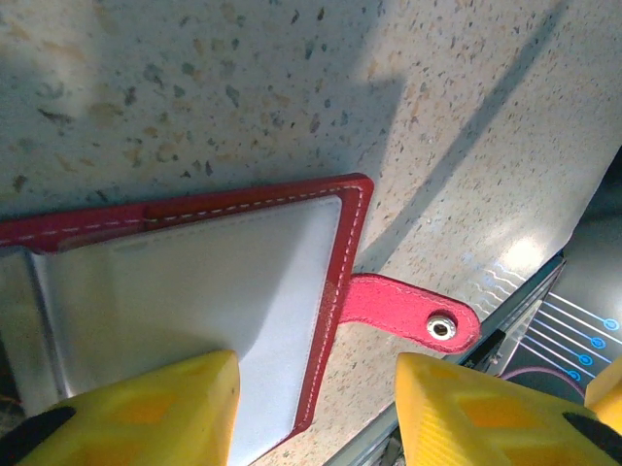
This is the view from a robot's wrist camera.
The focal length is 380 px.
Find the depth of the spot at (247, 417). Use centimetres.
It's about 11.2 centimetres away.

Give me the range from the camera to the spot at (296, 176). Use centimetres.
Close to 9.2 centimetres.

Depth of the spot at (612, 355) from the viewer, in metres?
About 0.534 metres from the camera.

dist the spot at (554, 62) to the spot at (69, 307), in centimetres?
They're about 20.8 centimetres apart.

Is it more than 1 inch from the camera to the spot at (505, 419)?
Yes.

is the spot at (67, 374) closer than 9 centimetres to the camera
Yes.

